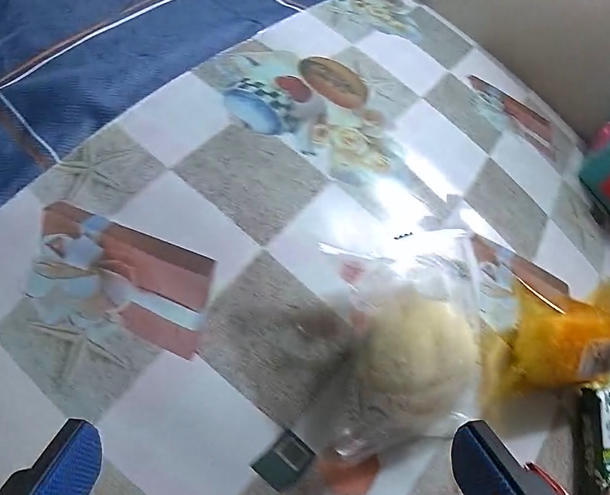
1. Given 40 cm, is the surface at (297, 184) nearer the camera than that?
Yep
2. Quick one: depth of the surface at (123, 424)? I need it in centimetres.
16.4 cm
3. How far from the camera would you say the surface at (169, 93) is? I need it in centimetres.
24.7 cm
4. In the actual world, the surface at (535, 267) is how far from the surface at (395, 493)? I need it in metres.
0.181 m
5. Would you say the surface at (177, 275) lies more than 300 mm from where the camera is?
Nope
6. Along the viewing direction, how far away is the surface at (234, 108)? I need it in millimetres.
255 mm
